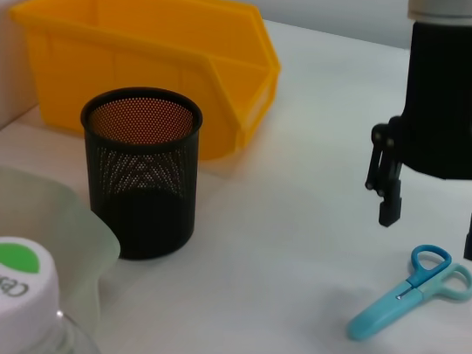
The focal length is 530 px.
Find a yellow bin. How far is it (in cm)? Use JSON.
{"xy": [148, 48], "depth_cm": 44.4}
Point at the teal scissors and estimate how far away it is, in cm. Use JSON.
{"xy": [409, 294], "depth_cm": 39.4}
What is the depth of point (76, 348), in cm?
17.3
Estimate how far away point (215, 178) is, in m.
0.495
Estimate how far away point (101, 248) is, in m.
0.345
